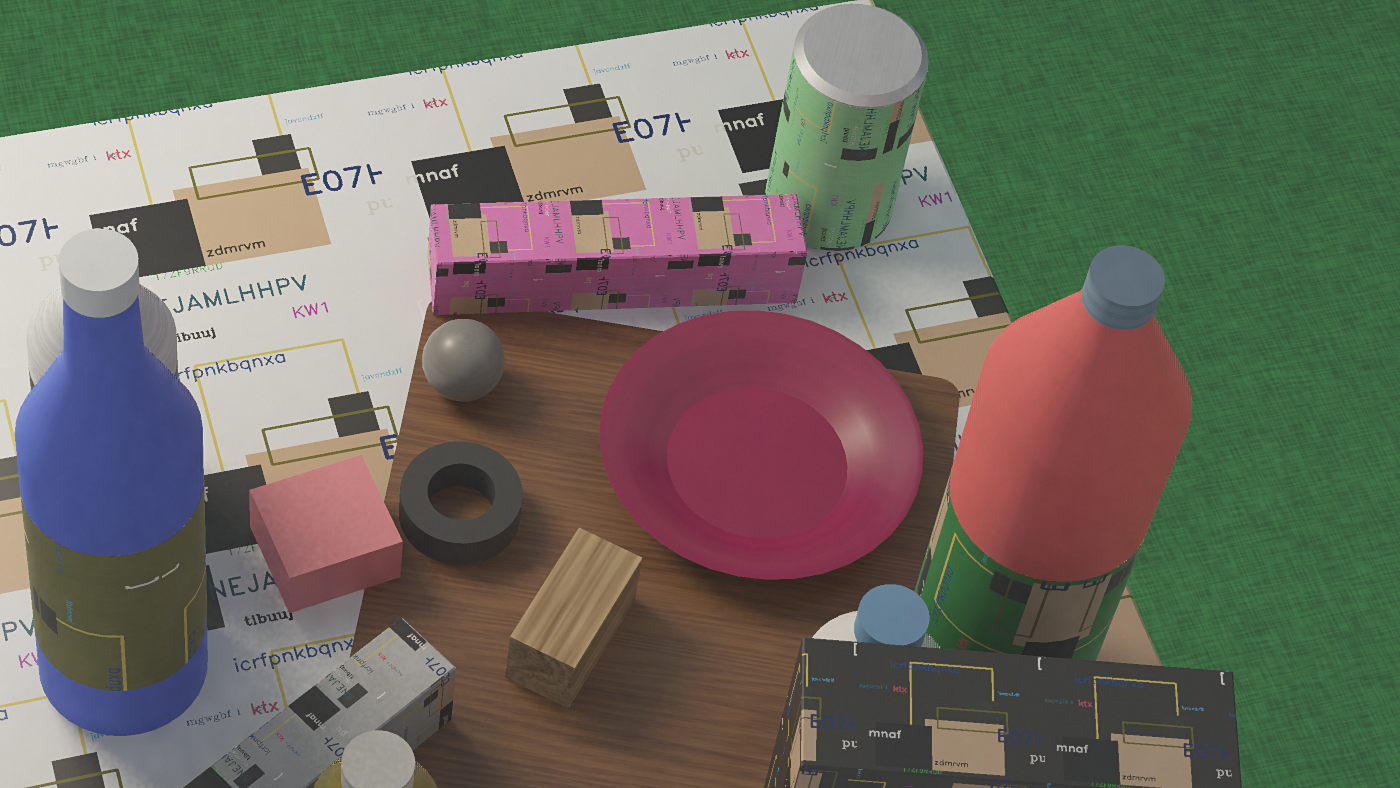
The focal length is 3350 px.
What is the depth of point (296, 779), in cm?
144.3
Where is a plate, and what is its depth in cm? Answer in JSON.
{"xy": [761, 444], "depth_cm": 162.4}
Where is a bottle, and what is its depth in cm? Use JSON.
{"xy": [1058, 470], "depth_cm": 135.2}
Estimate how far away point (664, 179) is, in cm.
171.9
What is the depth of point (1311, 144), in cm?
290.5
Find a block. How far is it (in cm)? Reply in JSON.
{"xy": [573, 617], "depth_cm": 151.8}
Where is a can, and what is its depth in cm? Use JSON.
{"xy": [848, 122], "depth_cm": 161.6}
